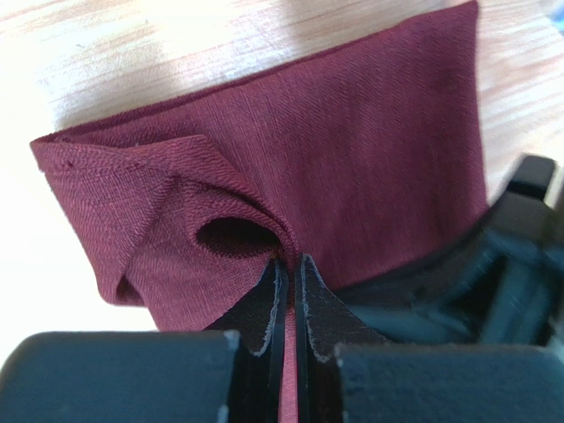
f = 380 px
### How far back from the lens is the spot at pixel (163, 174)?
Approx. 0.135 meters

### Can you tell me which is farther away, the spot at pixel (195, 333) or the spot at pixel (452, 25)?
The spot at pixel (452, 25)

### Calculate the distance from the spot at pixel (452, 25) to the spot at pixel (46, 120).
Approx. 0.163 meters

### Check whether the distance from the camera to the spot at pixel (139, 191) exceeds 0.08 meters. Write 1 for yes and 0 for no.
1

### Estimate the camera's range to the spot at pixel (430, 224).
Approx. 0.182 meters

### How far is the spot at pixel (195, 333) away from the spot at pixel (430, 224)?
Approx. 0.169 meters

### Could you estimate how far the spot at pixel (397, 295) is from the camera?
Approx. 0.129 meters

